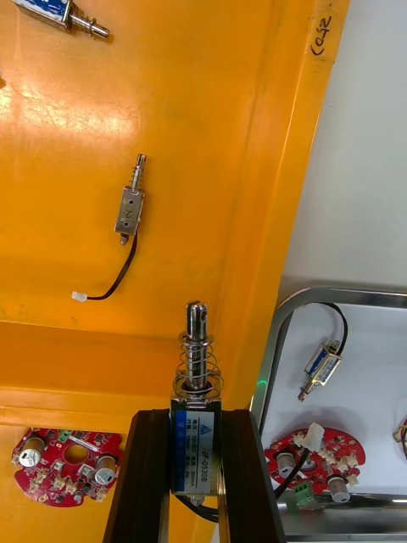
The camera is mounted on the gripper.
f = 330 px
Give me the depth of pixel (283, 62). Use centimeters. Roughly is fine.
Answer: Somewhere near 18 centimeters.
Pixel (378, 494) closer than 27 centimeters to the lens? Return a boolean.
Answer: False
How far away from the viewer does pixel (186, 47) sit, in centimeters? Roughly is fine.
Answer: Depth: 21 centimeters.
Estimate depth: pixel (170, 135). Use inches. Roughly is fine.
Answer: Estimated at 9 inches.
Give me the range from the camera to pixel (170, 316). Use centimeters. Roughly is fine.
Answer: Somewhere near 26 centimeters.
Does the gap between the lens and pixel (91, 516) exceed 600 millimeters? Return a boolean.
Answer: False
